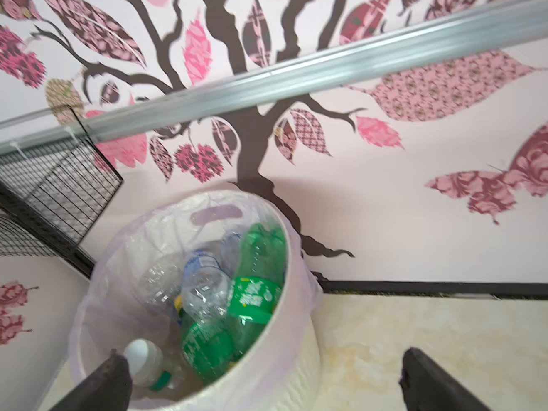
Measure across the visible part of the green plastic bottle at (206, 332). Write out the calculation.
Actual span ≈ 5.6 cm
Opposite edges: (182, 346), (223, 324)
Apparent span = √((223 - 182)² + (346 - 324)²) = 47 px
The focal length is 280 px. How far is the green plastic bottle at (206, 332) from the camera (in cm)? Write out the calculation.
Distance from the camera = focal length · actual span / apparent span = 280 · 5.6 / 47 = 33.4 cm
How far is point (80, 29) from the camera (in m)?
0.353
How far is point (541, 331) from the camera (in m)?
0.427
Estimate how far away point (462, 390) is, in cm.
7.2
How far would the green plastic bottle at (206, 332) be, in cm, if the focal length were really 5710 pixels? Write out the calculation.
Distance from the camera = focal length · actual span / apparent span = 5710 · 5.6 / 47 = 680.3 cm
